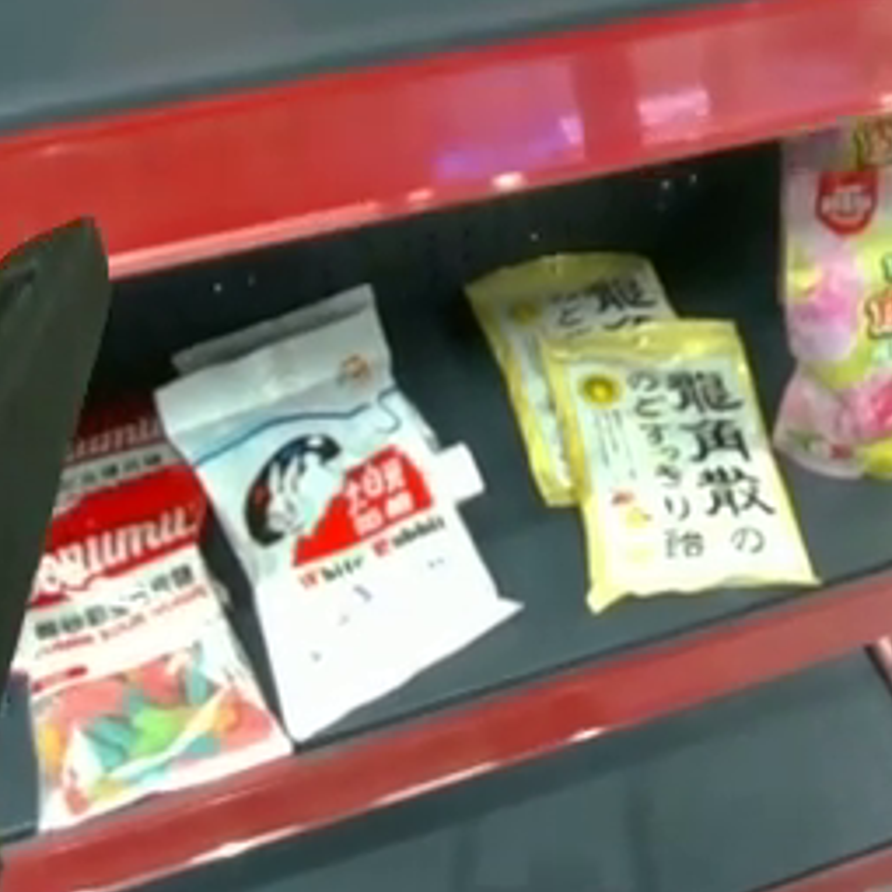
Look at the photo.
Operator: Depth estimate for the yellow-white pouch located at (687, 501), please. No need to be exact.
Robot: Around 67 cm.
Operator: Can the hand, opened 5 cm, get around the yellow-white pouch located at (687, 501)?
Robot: No.
